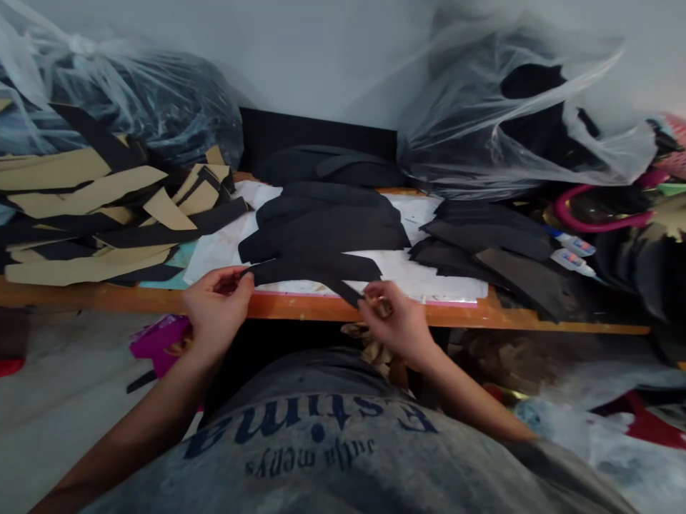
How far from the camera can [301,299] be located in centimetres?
36.1

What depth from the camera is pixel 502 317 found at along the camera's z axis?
15.13 inches

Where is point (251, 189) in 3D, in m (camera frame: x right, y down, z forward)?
(-0.172, -0.170, 0.430)

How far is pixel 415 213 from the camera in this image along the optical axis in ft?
1.47

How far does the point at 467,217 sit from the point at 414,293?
217 millimetres

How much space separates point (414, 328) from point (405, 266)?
0.17 m

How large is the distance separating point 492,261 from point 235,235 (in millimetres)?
440

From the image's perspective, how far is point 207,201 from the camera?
0.38 metres

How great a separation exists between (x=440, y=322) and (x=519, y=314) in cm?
15.8

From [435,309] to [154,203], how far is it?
491 mm

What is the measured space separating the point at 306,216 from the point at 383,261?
0.17 metres

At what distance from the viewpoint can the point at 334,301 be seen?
363 mm

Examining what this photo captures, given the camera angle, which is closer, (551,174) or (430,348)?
(430,348)

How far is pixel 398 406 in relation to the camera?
0.21m

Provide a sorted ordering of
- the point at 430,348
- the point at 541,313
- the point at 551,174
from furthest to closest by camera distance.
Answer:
the point at 541,313
the point at 551,174
the point at 430,348

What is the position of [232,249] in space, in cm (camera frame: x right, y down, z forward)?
(-18.4, -1.8, 38.0)

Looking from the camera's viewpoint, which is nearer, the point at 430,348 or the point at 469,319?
the point at 430,348

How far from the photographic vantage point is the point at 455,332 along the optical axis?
3.940 feet

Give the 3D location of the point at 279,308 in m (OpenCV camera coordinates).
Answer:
(-0.097, 0.105, 0.350)

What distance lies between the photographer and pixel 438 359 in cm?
26.2

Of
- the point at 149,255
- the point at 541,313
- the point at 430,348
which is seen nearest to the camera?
the point at 430,348

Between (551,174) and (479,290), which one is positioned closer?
(551,174)

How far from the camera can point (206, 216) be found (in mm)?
382
